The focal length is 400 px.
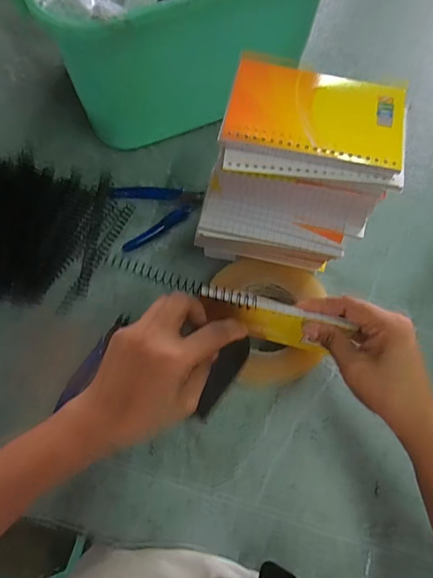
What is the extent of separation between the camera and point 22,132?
0.528 meters

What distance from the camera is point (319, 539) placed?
0.378m

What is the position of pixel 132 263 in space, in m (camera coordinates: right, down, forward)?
(-0.099, -0.030, 0.477)

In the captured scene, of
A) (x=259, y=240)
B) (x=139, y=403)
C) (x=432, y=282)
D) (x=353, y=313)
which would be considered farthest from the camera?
(x=432, y=282)

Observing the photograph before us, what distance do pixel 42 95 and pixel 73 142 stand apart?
98mm

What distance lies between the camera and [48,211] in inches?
19.09

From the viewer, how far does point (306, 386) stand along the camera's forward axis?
425mm

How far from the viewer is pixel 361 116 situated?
1.008 ft

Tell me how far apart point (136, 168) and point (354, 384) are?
14.83 inches

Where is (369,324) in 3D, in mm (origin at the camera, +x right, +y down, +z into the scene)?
(111, 26, 295)

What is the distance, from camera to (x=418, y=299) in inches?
18.18

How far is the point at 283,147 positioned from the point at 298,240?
9.7cm

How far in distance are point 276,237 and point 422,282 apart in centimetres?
21.4

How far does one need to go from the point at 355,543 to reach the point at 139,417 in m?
0.257

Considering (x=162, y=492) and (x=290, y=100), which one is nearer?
(x=290, y=100)

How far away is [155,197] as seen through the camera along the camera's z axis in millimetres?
509

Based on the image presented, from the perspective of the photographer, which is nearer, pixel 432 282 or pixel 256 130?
pixel 256 130

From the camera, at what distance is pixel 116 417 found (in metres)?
0.268

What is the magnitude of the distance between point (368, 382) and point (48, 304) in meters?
0.343

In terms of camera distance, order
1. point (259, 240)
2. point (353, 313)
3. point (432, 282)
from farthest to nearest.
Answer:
1. point (432, 282)
2. point (259, 240)
3. point (353, 313)

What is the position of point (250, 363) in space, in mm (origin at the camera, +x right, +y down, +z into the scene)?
(36, 79, 430)

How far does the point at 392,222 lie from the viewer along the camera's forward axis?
1.617 feet

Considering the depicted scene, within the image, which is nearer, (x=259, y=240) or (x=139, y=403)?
(x=139, y=403)
